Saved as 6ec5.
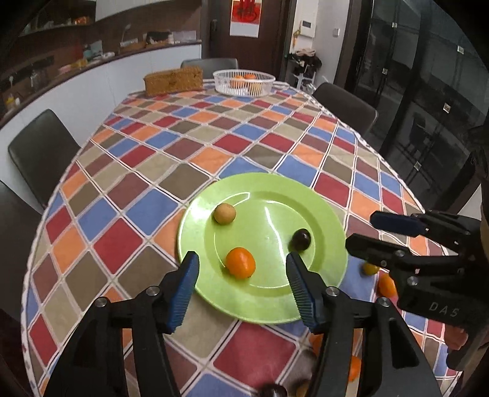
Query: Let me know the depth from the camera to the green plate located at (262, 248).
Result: 24 cm
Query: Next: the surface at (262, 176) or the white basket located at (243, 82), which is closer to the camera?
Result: The surface at (262, 176)
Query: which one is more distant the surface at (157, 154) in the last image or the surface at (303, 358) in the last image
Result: The surface at (157, 154) in the last image
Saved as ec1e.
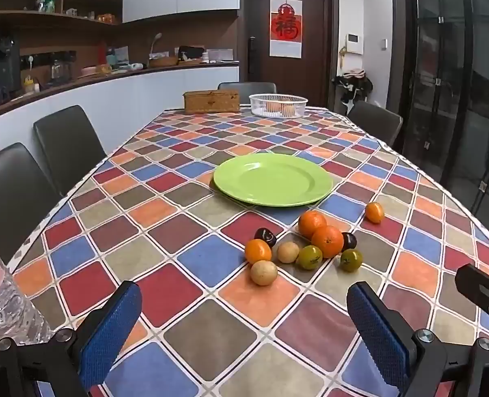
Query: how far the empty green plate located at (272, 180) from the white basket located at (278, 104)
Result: 59 cm
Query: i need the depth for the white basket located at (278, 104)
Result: 96 cm
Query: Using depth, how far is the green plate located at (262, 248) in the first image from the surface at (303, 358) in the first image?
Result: 15 cm
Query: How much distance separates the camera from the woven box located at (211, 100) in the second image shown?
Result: 107 cm
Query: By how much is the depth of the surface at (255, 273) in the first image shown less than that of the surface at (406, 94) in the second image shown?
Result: 144 cm
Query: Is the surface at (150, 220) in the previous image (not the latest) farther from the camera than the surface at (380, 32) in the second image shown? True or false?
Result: False
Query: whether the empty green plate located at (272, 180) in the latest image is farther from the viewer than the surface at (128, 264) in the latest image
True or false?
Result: True
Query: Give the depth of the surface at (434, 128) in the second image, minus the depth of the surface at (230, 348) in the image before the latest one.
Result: 125 cm
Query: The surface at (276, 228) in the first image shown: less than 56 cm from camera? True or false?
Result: True
